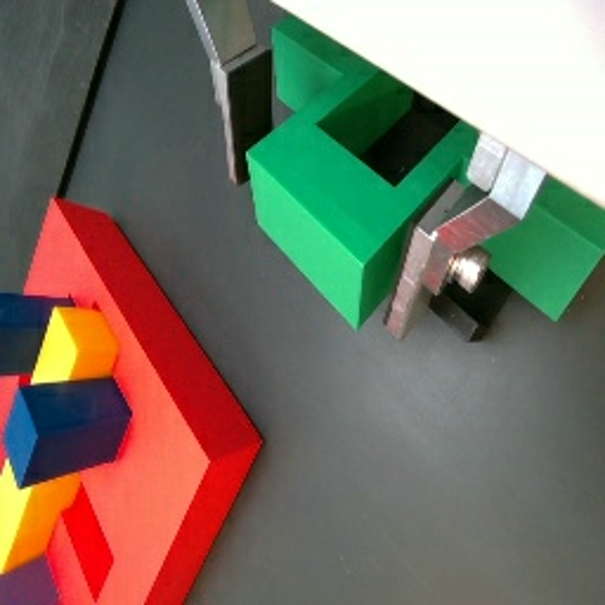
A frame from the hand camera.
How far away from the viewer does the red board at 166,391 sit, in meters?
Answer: 0.223 m
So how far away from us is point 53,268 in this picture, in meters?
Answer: 0.299 m
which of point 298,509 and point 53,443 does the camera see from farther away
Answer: point 298,509
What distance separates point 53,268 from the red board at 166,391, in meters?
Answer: 0.155 m
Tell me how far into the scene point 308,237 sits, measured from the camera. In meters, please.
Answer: 0.138 m
